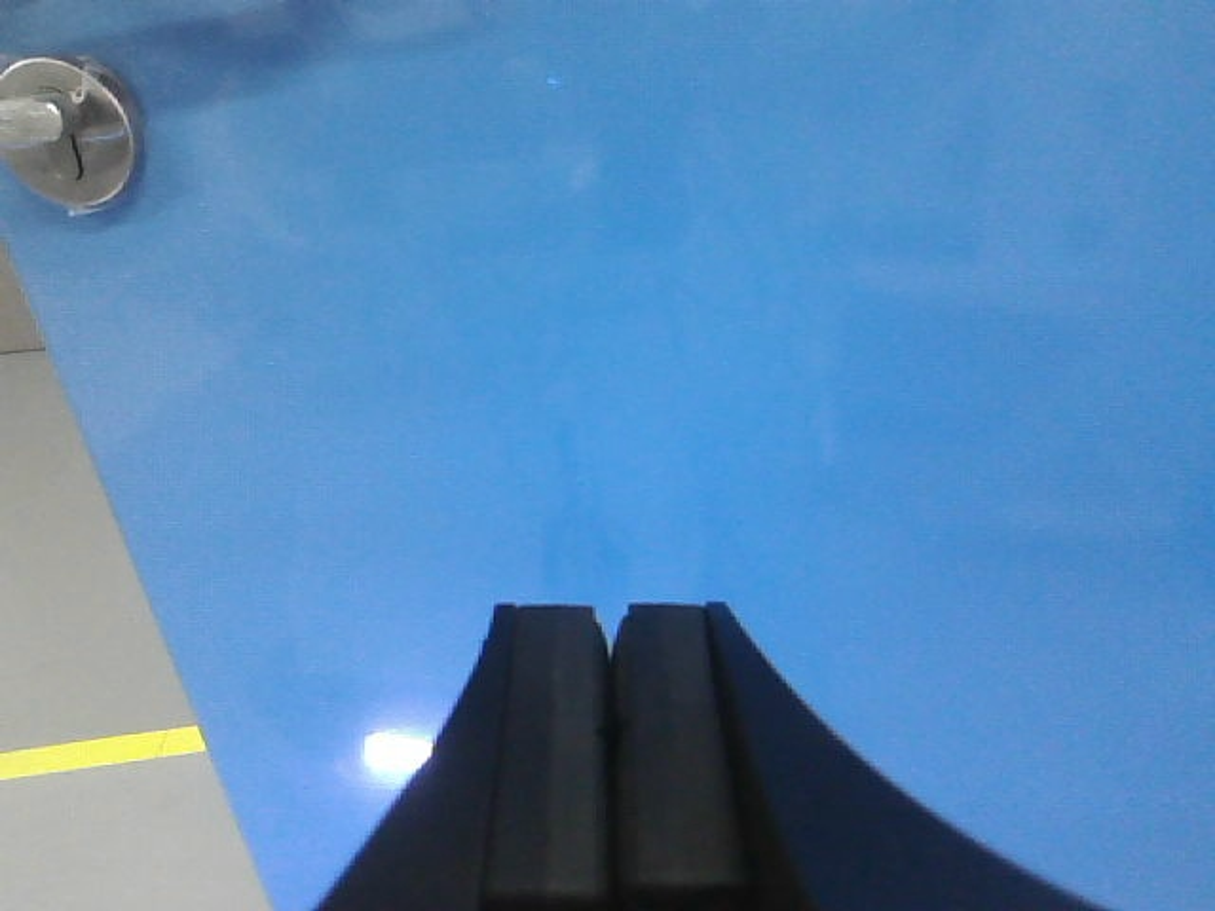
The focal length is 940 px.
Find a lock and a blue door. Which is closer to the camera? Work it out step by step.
Lock: pixel (74, 139), depth ≈ 34.1 cm
Blue door: pixel (722, 323), depth ≈ 38.9 cm
Depths: 34.1 < 38.9
Closer to the camera: lock
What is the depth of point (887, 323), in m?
0.39
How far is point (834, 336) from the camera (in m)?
0.39
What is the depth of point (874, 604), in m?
0.46
